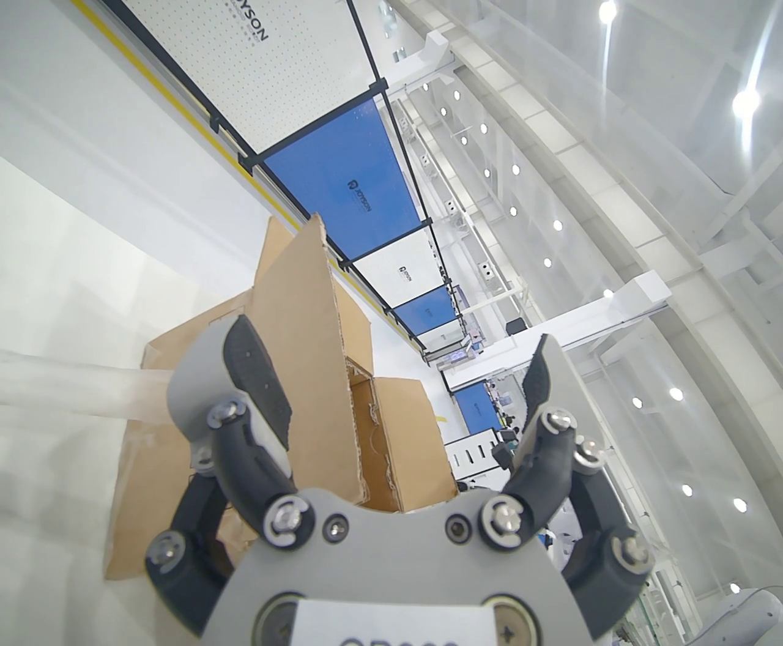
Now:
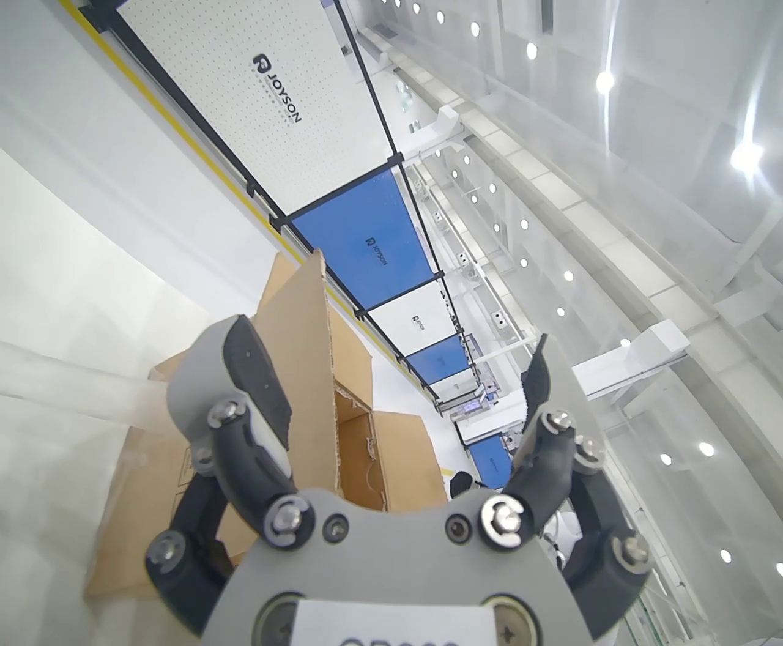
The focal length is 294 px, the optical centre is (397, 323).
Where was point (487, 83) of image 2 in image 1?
[480, 6]
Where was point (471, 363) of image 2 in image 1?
[458, 314]
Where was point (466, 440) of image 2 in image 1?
[452, 387]
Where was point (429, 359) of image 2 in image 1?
[416, 310]
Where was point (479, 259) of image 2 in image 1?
[468, 207]
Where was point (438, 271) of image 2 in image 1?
[425, 219]
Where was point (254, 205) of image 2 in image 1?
[220, 142]
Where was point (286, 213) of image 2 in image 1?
[257, 151]
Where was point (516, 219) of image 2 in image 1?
[507, 163]
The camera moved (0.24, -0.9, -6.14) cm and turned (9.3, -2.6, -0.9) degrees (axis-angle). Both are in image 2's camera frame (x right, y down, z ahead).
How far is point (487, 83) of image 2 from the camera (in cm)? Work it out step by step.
Match in image 1: (480, 6)
Lens distortion: too large to triangulate
Estimated depth ≈ 835.8 cm
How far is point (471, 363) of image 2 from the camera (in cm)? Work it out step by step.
Match in image 1: (458, 314)
Lens distortion: small
With the camera's turn undone = (458, 314) rotated by (-9.3, 2.6, 0.9) degrees = (472, 363)
Disparity in x = 472 − 471 = 1 px, too small to triangulate
Estimated depth ≈ 508.3 cm
